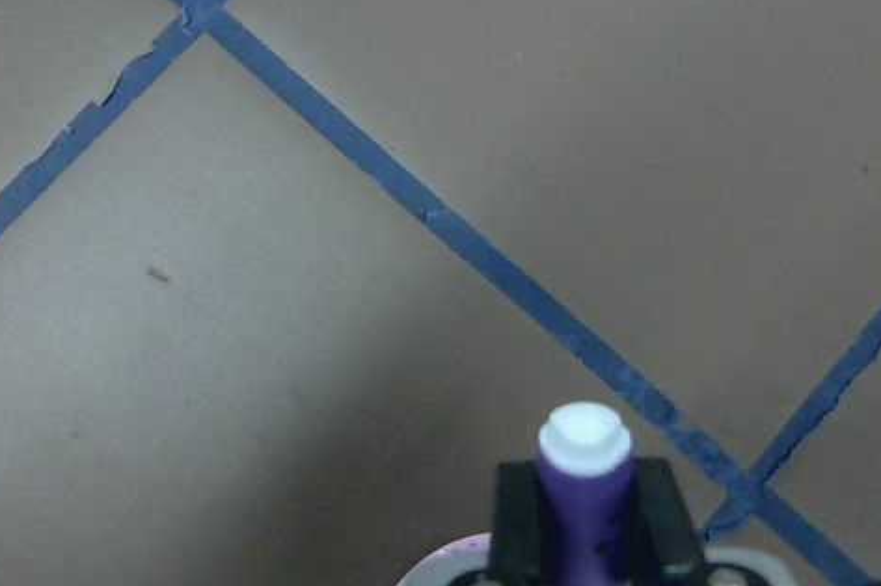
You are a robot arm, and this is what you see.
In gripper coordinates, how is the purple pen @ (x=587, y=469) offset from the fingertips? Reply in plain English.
The hand-frame displacement from the fingertips to the purple pen @ (x=587, y=469) is 0.0 cm to the right, 1.2 cm up and 0.9 cm back.
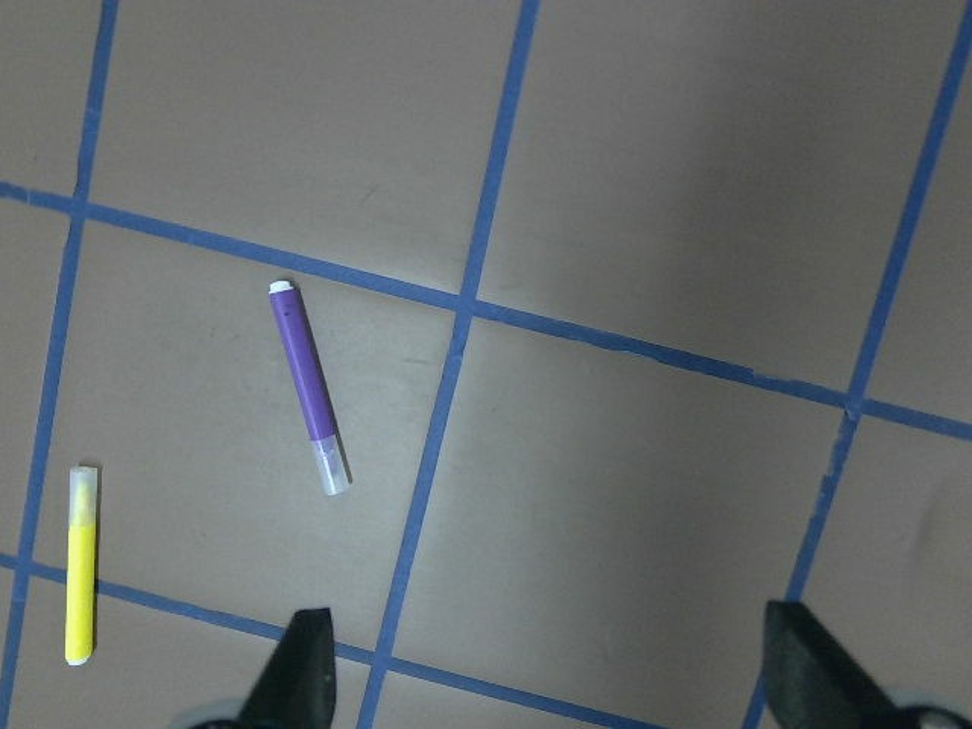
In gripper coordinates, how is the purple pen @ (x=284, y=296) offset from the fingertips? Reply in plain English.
The hand-frame displacement from the fingertips to the purple pen @ (x=284, y=296) is 13.6 cm to the left, 7.0 cm up and 26.6 cm forward.
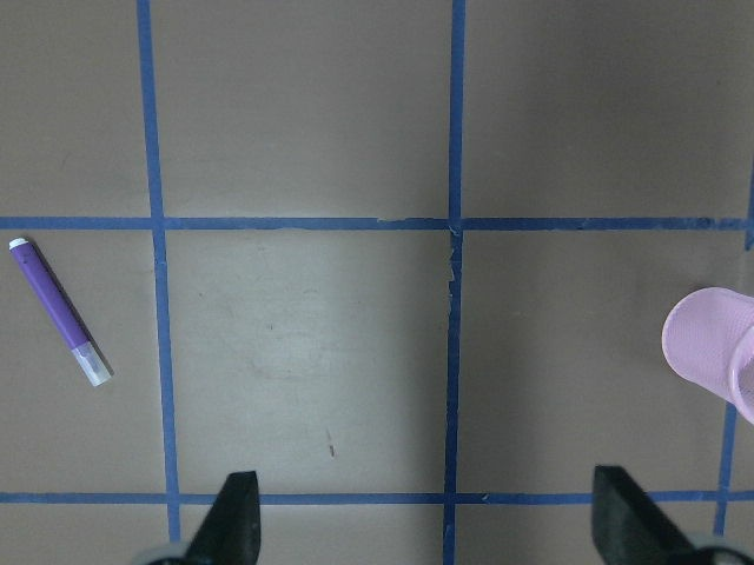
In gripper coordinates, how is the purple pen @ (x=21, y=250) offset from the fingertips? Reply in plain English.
The hand-frame displacement from the fingertips to the purple pen @ (x=21, y=250) is 29.9 cm to the left, 5.4 cm up and 27.7 cm forward.
